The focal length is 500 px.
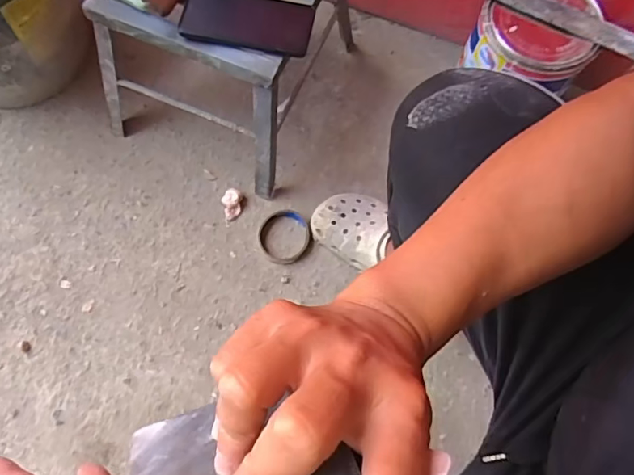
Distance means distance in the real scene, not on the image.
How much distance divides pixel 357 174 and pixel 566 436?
548mm

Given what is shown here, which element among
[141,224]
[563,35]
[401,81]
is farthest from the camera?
[401,81]

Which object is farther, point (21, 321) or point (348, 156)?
point (348, 156)

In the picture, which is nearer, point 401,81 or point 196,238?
point 196,238

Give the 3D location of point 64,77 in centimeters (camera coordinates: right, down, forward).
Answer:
(-43.0, -27.4, 83.5)

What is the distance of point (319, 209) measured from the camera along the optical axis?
0.784 metres

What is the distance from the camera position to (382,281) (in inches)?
10.60

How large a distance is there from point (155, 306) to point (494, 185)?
1.951 feet

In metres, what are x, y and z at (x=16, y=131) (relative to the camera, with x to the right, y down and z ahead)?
(-0.509, -0.180, 0.825)

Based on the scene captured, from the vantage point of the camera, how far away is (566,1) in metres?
0.728

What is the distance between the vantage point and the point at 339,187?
0.841 metres

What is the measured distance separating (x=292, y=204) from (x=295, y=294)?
147mm

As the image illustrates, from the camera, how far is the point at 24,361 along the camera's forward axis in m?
0.721

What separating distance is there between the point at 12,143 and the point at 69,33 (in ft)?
0.677

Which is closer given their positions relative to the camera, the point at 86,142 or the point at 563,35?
the point at 563,35

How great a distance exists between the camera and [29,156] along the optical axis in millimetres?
817

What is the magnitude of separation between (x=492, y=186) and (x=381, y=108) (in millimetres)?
635

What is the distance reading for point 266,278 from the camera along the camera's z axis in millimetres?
785

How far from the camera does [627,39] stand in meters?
0.705

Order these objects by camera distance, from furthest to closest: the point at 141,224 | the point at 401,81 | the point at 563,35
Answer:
the point at 401,81 → the point at 141,224 → the point at 563,35

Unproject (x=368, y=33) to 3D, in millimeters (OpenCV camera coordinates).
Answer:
(97, -388, 966)

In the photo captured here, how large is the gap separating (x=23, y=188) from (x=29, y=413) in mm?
352

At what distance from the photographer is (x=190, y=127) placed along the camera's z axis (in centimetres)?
85.8
